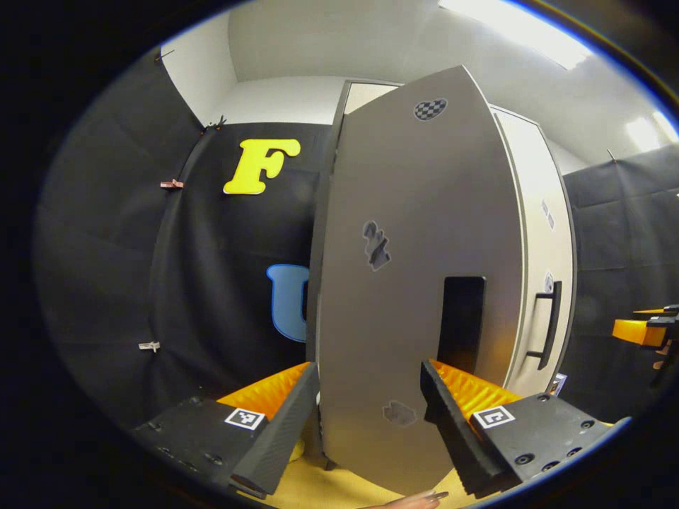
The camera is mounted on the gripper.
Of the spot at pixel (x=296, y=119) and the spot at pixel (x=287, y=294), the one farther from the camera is the spot at pixel (x=296, y=119).
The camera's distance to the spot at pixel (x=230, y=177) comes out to 86.8 cm.
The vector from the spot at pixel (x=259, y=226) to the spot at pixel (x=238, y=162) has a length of 37.8 cm.
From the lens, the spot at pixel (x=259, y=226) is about 86.5 cm away.
